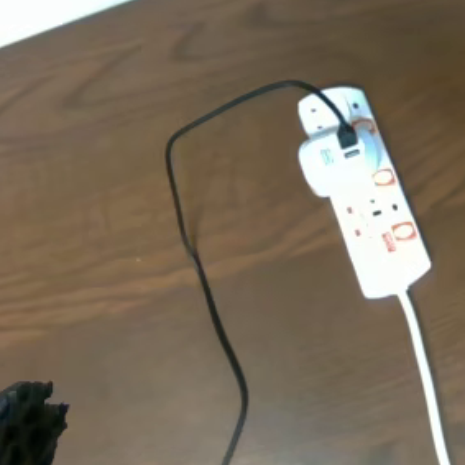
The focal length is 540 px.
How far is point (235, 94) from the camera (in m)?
0.564
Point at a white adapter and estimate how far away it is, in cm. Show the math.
Location: (352, 173)
Edges: (320, 99), (400, 292)
Size in pixels = sqrt((400 - 320)^2 + (292 - 99)^2) = 209 px
Actual size ≈ 19.7 cm
Distance = focal length * actual size / size in pixels = 540 * 19.7 / 209 = 50.9 cm
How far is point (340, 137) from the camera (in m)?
0.472
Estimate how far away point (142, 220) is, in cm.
54.2
